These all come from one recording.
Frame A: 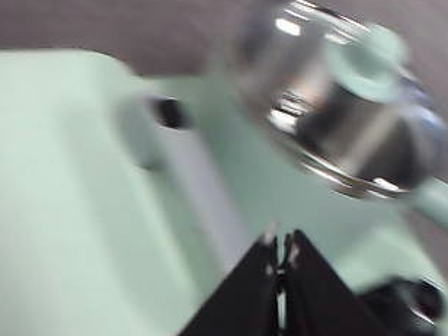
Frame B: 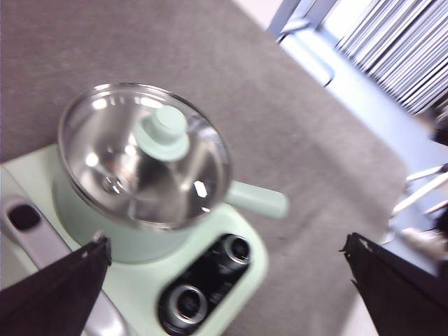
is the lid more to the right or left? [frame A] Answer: Right
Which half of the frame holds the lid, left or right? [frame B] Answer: Left
